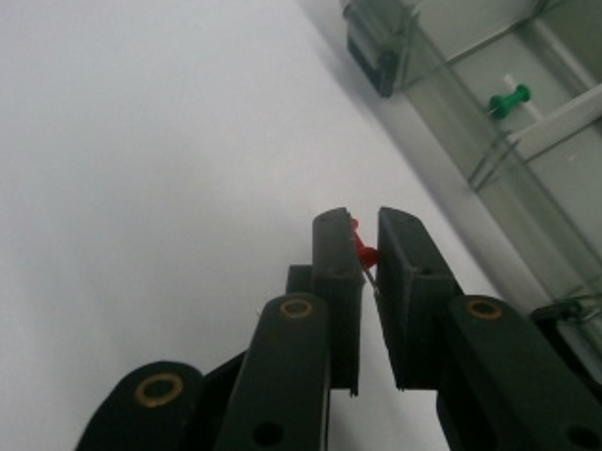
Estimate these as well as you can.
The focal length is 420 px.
is pixel (406, 156) further away than 0.2 meters from cam
(yes/no)
Answer: no
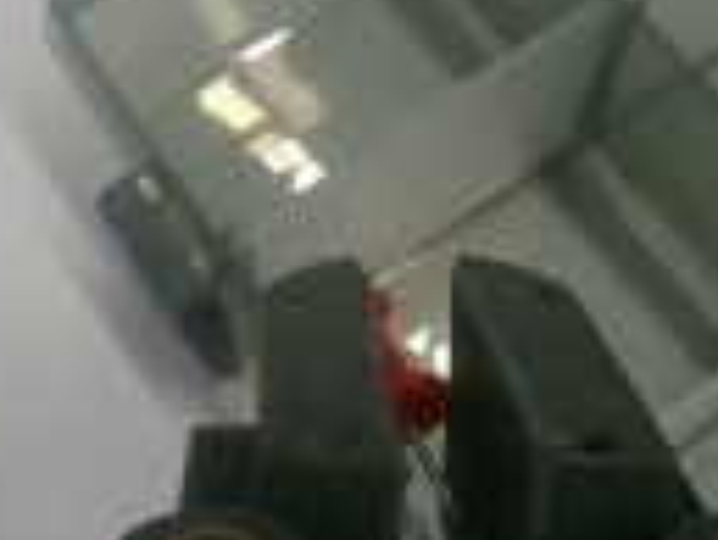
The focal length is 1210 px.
is pixel (715, 30) further away than 0.4 meters from cam
(yes/no)
Answer: no
